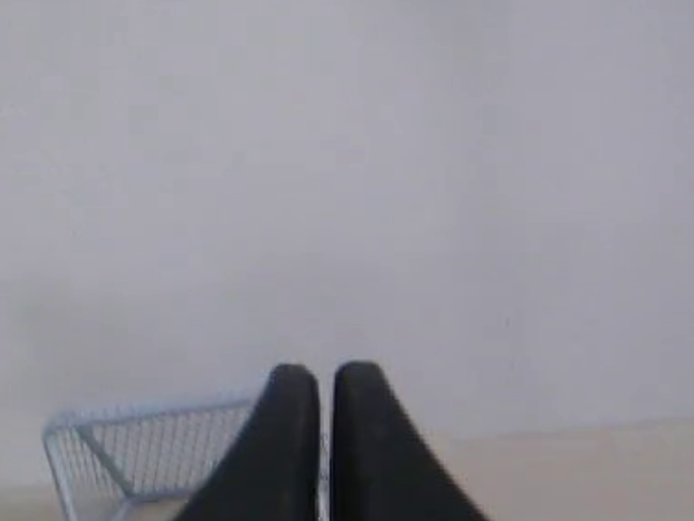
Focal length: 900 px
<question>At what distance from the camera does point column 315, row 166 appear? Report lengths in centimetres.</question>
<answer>Estimated at 72.2cm.</answer>
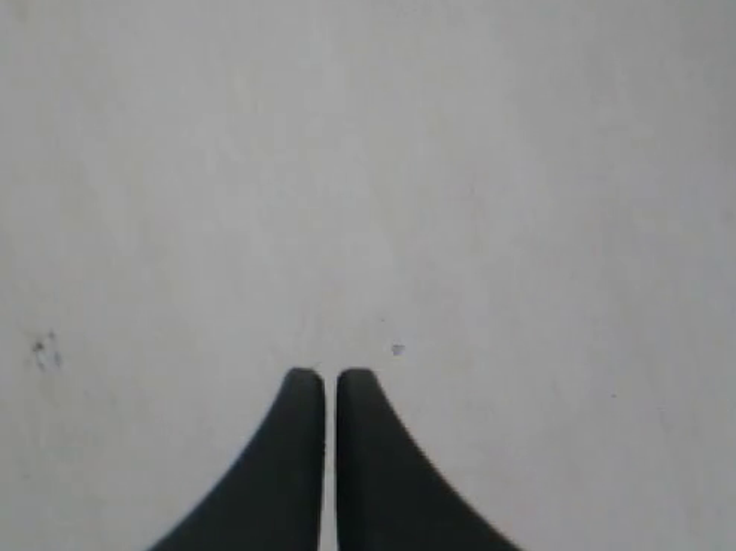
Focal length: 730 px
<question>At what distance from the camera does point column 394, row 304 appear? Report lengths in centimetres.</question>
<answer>Estimated at 29.4cm.</answer>
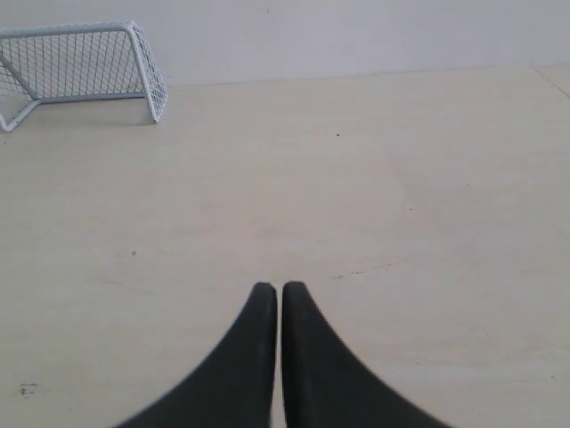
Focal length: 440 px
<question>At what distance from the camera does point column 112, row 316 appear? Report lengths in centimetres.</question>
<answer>Estimated at 33.4cm.</answer>
